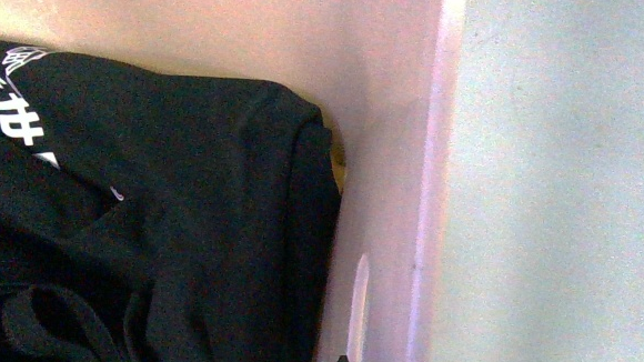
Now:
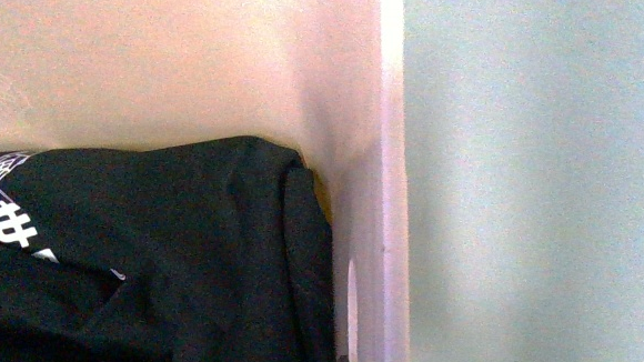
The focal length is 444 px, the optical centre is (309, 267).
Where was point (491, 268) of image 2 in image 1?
out of view
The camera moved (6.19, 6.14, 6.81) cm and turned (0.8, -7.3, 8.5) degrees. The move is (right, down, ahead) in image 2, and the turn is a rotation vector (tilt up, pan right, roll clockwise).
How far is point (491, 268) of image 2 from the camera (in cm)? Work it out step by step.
In image 1: out of view, so can't triangulate
Depth ≈ 28.0 cm
